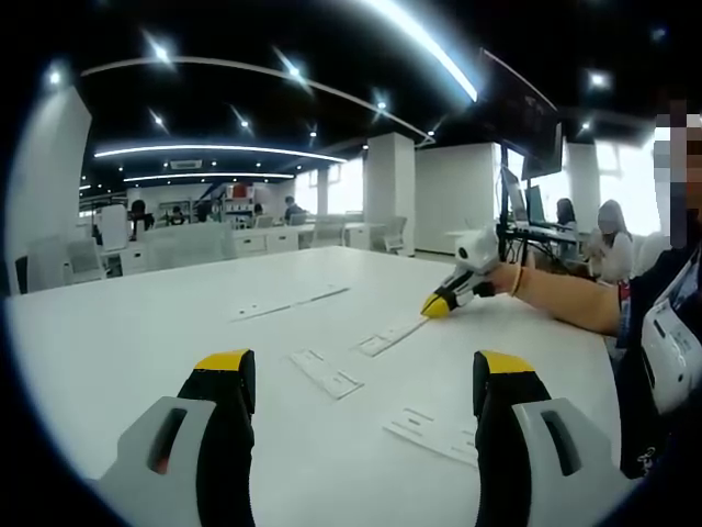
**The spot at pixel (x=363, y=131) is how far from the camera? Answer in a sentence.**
It's roughly 450 cm from the lens.

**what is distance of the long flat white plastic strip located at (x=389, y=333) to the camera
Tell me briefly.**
41 cm or so.

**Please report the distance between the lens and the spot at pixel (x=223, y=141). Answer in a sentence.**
That's 399 cm.

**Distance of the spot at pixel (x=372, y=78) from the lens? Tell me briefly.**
Depth: 257 cm.

